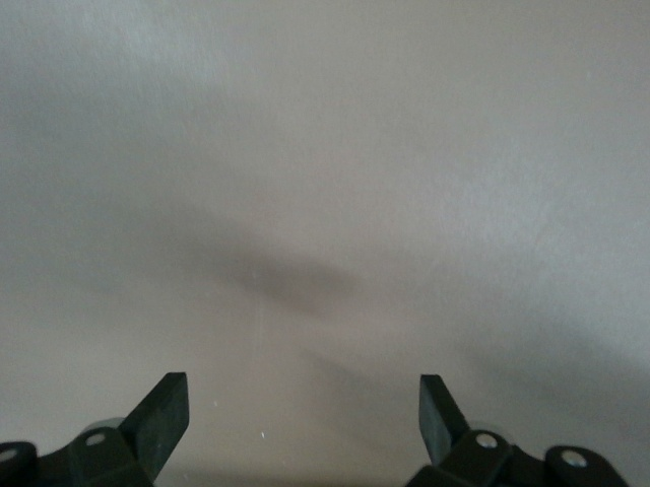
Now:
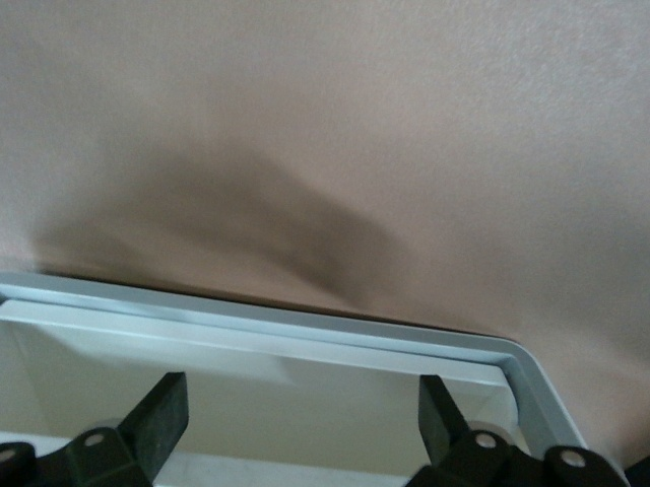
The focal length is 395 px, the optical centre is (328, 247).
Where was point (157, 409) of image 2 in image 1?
on the gripper
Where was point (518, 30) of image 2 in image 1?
out of view
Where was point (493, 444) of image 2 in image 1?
on the gripper
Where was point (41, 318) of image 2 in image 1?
out of view
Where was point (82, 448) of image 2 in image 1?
on the gripper
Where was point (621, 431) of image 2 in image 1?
out of view
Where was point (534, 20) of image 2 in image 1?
out of view
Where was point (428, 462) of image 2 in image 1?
on the gripper
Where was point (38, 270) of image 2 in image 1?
out of view
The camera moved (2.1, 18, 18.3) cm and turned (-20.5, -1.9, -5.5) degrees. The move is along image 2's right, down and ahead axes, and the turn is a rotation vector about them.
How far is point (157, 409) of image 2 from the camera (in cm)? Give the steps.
In image 1: it moves with the camera, so can't triangulate
Depth by eye ≈ 12.4 cm
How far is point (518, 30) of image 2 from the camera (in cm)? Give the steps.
In image 1: out of view, so can't triangulate
Depth by eye ≈ 13.4 cm
